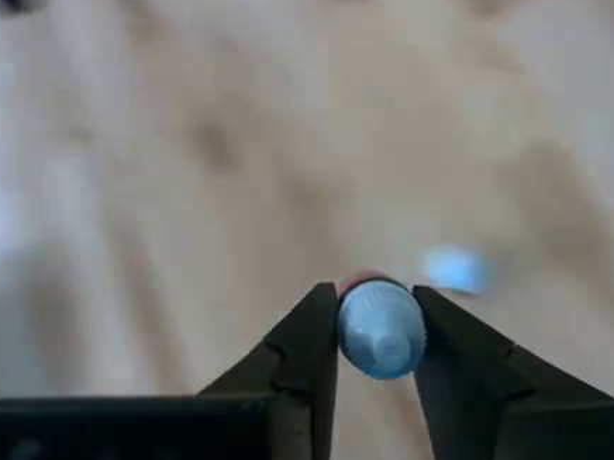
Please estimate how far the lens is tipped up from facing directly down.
roughly 24 deg
